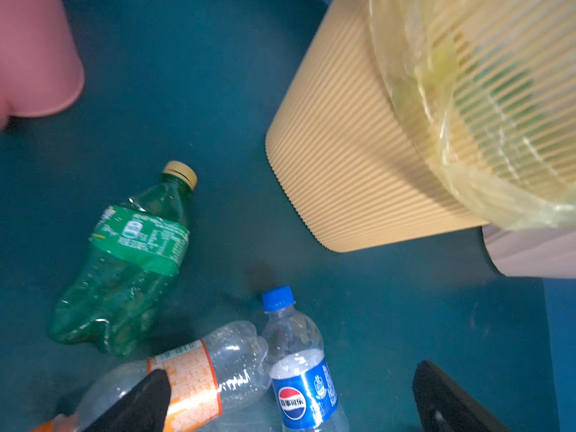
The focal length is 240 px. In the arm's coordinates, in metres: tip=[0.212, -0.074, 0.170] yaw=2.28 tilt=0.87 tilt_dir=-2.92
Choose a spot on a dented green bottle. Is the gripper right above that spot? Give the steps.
Dented green bottle: at (126, 262)
Spot straight below the gripper: (214, 343)
Error right in the picture ≈ -0.066 m
Error up in the picture ≈ 0.055 m
Picture right, in the arm's axes = (cos(yaw), sin(yaw)) = (cos(2.28), sin(2.28)) = (-0.651, 0.759)
Picture up, in the arm's axes = (-sin(yaw), cos(yaw)) = (-0.759, -0.651)
Move = error right × picture right + error up × picture up = -0.066 × (-0.651, 0.759) + 0.055 × (-0.759, -0.651) = (0.001, -0.086) m
Target = tip + move = (0.212, -0.074) + (0.001, -0.086) = (0.213, -0.160) m
Length of the move = √(0.001² + (-0.086)²) = 0.086 m
Lined up (within 0.02 m)? 0.086 ≥ 0.02, so no
